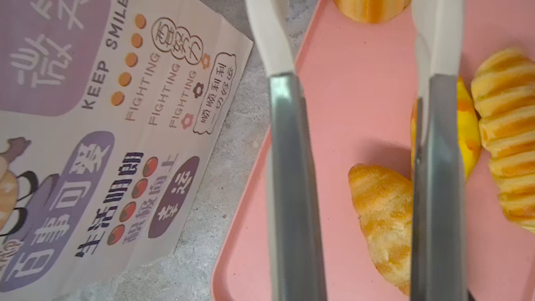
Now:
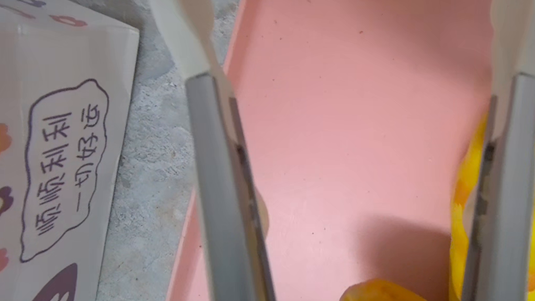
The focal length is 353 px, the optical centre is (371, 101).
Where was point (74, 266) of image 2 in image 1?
[198, 159]
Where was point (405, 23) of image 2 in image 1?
[386, 37]
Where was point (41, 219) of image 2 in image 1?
[203, 112]
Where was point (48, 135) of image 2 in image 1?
[217, 71]
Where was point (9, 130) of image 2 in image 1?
[210, 60]
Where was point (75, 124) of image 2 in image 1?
[225, 73]
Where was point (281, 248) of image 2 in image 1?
[315, 160]
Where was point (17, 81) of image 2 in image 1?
[217, 41]
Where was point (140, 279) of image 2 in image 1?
[225, 188]
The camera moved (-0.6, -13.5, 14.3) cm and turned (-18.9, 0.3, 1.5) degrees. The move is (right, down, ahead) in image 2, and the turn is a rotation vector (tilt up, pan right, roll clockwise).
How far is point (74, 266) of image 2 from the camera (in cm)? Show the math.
Match in image 1: (198, 159)
Lens distortion: small, but non-square pixels can throw off triangulation
Depth ≈ 18.7 cm
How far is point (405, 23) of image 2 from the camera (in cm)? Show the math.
Match in image 1: (386, 37)
Lens distortion: small
Corrected for the turn = (386, 37) rotated by (18.9, -0.3, -1.5) degrees = (382, -96)
Disparity in y = -96 - 23 = -119 px
Pixels from centre = -96 - 101 = -197 px
Depth = (focal length · move down - pixels from centre · move ahead) / disparity = (353 · (-13.5) - (-197) · 14.3) / (-119) = (-4765.5 - (-2817.1)) / (-119) = -1948.4 / (-119) = 16.4 cm
